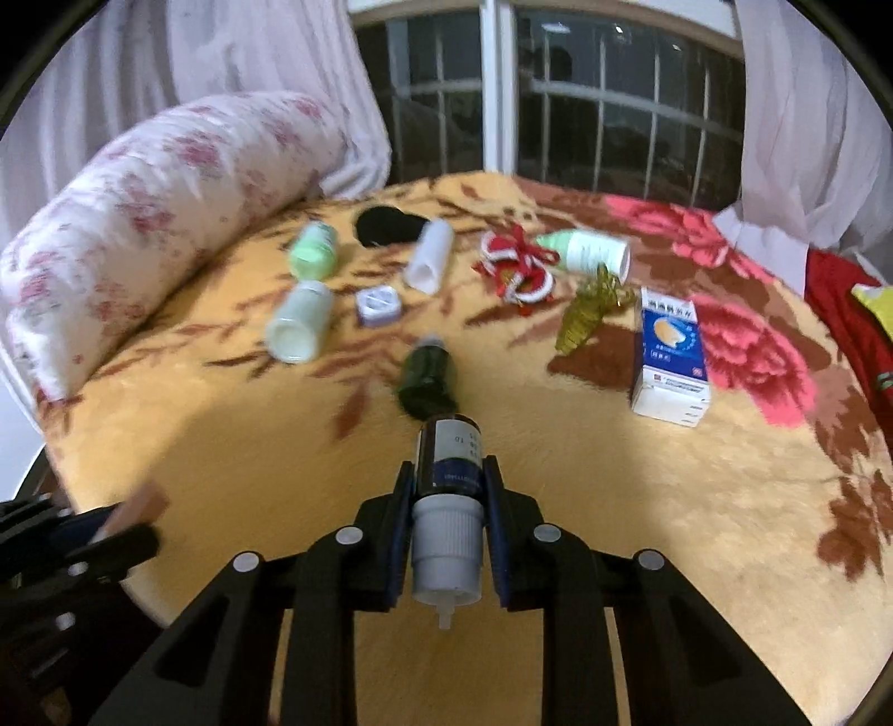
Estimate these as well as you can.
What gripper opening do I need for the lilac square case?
around 3.7 cm
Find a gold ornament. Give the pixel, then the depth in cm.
(x=586, y=318), 26.5 cm
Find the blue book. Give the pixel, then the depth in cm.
not in the image
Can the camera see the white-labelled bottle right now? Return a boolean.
true
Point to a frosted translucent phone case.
no frosted translucent phone case in view
